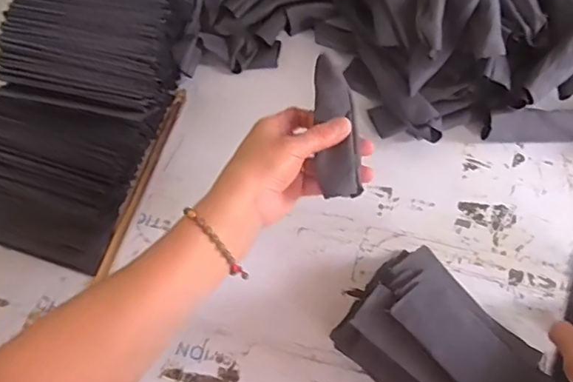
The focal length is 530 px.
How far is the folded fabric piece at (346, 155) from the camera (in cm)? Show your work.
Edges: (325, 52), (331, 198)
Physical span ≈ 13.0 cm
Span in the image = √((331 − 325)² + (198 − 52)²) = 146 px
Depth = focal length × physical span / span in the image = 530 × 13.0 / 146 = 47.2 cm
